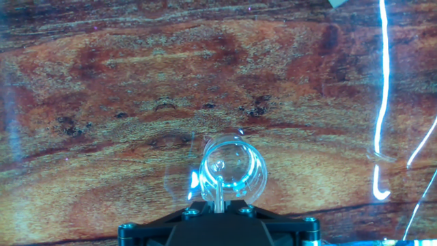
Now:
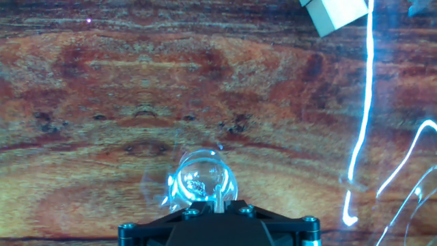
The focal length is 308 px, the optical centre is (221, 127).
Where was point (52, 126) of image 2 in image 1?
[76, 129]
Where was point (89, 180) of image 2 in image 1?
[118, 178]
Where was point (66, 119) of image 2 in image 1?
[89, 120]
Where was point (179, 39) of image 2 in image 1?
[190, 28]
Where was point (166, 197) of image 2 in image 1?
[195, 187]
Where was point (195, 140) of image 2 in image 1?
[217, 127]
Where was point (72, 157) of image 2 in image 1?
[98, 157]
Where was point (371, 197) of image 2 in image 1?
[402, 167]
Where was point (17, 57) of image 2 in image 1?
[35, 65]
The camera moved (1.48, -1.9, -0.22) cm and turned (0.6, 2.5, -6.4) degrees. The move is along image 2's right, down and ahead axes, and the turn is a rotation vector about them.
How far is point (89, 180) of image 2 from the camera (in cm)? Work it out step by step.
Same point in image 1: (118, 178)
Lens distortion: small
With the camera's turn undone = (118, 178) rotated by (-0.6, -2.5, 6.4) degrees = (97, 169)
Parallax in y = 169 − 180 = -11 px
Pixels from centre = 169 − 127 = 42 px
Depth = (focal length × move down − pixels from centre × move ahead) ÷ parallax = (308 × (-1.9) − 42 × (-0.22)) ÷ (-11) = (-585.2 − (-9.24)) ÷ (-11) = -575.96 ÷ (-11) = 52.4 cm
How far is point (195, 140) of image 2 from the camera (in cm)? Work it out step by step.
Same point in image 1: (217, 127)
Lens distortion: small
With the camera's turn undone = (217, 127) rotated by (-0.6, -2.5, 6.4) degrees = (203, 129)
Parallax in y = 129 − 140 = -11 px
Pixels from centre = 129 − 127 = 2 px
Depth = (focal length × move down − pixels from centre × move ahead) ÷ parallax = (308 × (-1.9) − 2 × (-0.22)) ÷ (-11) = (-585.2 − (-0.44)) ÷ (-11) = -584.76 ÷ (-11) = 53.2 cm
